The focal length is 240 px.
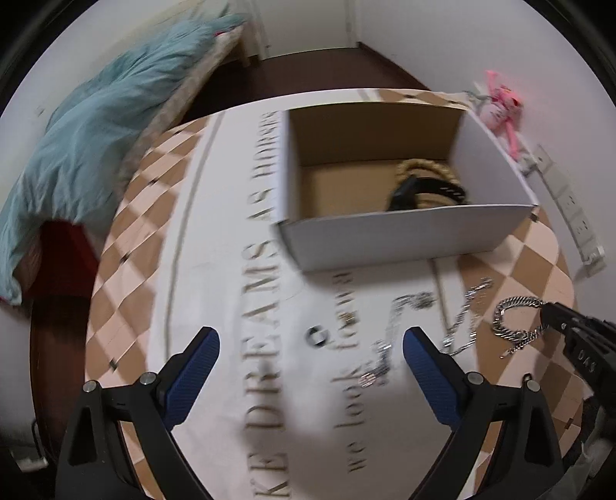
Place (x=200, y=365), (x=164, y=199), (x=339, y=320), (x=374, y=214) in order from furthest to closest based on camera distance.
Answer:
(x=164, y=199) → (x=339, y=320) → (x=374, y=214) → (x=200, y=365)

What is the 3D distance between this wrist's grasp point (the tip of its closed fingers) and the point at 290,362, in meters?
0.04

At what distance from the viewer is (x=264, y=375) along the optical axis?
15.0cm

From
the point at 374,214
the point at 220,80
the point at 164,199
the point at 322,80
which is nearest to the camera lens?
the point at 374,214

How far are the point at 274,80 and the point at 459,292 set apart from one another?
1.74 m

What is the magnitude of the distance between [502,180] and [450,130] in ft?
0.26

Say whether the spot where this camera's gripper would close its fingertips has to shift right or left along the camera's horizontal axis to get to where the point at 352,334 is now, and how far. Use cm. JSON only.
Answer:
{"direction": "right", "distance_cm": 3.0}

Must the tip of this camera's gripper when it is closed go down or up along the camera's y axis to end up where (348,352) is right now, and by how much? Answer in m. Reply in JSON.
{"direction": "down", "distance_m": 0.028}

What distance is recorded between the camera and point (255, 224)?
20.4cm

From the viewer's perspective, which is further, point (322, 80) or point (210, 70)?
point (322, 80)

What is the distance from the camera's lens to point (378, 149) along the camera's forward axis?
207 mm

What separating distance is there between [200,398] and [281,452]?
2.86 inches

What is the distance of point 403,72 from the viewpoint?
109.4cm

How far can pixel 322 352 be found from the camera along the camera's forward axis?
153 millimetres

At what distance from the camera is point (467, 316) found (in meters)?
0.15

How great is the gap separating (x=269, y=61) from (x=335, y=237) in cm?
231.3

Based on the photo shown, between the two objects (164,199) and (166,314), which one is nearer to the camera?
(166,314)

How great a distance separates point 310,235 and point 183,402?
0.10 metres

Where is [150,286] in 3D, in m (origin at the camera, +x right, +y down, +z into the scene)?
(-0.155, 0.024, 0.190)

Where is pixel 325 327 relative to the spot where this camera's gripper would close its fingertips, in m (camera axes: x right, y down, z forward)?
(0.011, 0.011, 0.030)

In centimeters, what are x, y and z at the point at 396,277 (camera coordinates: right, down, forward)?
(6.5, 1.3, 17.0)

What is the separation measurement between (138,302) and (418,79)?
5.246 feet

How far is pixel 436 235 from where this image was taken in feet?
0.45

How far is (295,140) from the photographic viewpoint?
195 mm

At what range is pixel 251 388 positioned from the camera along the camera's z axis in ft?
0.48

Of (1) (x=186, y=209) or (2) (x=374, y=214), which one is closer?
(2) (x=374, y=214)

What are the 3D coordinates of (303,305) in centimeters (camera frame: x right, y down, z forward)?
(-0.5, 3.2, 16.9)
